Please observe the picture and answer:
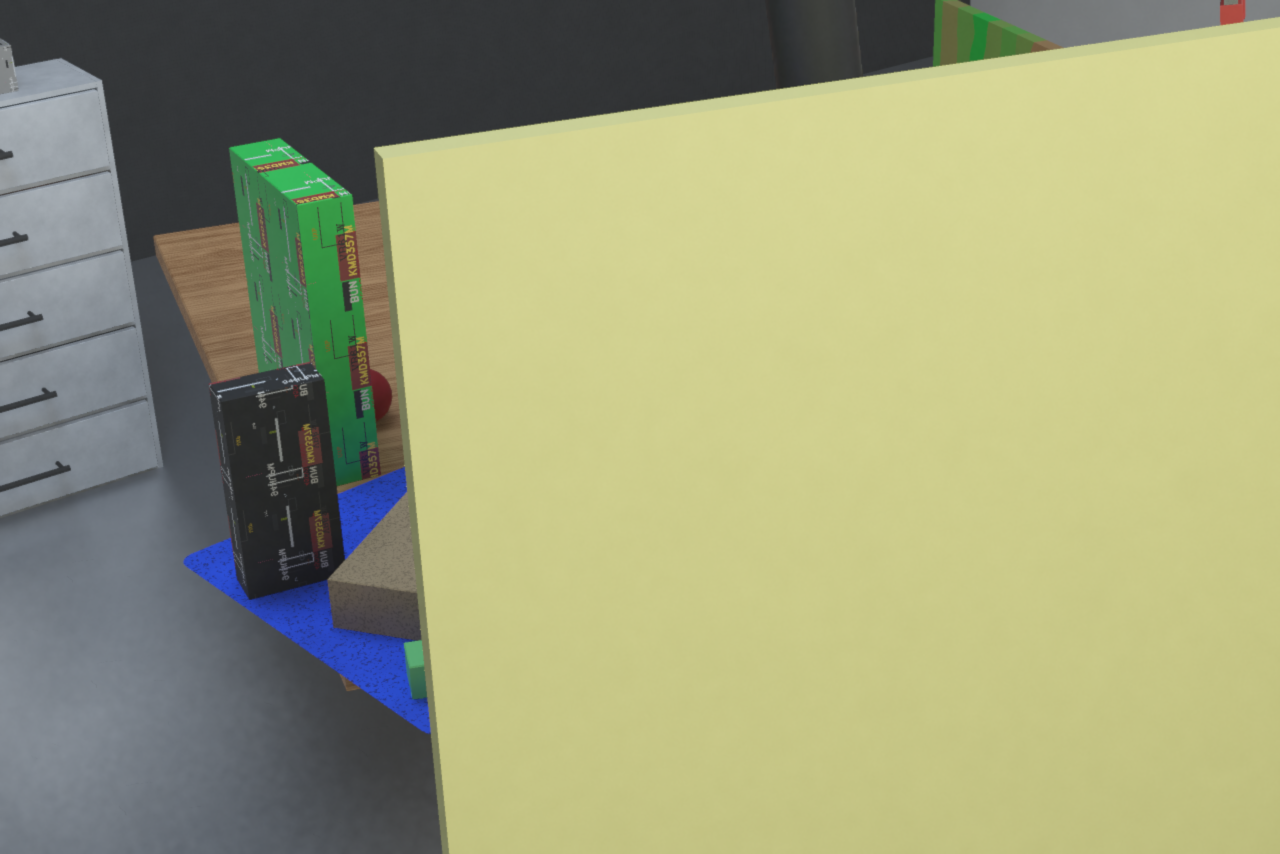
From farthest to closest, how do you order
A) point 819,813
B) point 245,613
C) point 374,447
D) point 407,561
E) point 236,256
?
point 245,613, point 236,256, point 374,447, point 407,561, point 819,813

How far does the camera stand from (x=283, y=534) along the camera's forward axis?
1651mm

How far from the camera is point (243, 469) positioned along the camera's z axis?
161.0 cm

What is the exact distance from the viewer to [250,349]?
2142 millimetres

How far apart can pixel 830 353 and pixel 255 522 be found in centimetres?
65.6

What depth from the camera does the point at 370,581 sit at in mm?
1591

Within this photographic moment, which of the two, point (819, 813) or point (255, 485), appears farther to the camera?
point (255, 485)

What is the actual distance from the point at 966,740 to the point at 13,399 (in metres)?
2.28

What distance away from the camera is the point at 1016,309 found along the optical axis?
1199 mm

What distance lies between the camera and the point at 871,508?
1222 millimetres

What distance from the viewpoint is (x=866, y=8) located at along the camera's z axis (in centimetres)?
541.4

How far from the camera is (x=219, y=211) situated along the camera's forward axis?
444.4 centimetres

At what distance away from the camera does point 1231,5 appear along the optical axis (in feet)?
6.18

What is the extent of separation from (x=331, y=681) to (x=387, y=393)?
0.98 m

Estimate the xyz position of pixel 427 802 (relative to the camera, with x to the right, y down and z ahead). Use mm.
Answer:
(-279, 493, 2549)

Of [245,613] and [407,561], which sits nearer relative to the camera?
[407,561]

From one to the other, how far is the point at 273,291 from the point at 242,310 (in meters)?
0.41

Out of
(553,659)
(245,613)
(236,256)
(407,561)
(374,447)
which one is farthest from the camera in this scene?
(245,613)

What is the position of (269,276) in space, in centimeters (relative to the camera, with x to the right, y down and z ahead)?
(-35.3, -14.4, 185.2)

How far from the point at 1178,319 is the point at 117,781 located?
5.924ft

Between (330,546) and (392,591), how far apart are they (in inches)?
4.71

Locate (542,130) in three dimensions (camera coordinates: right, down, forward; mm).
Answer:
(-53, -160, 1047)

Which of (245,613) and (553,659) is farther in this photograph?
(245,613)
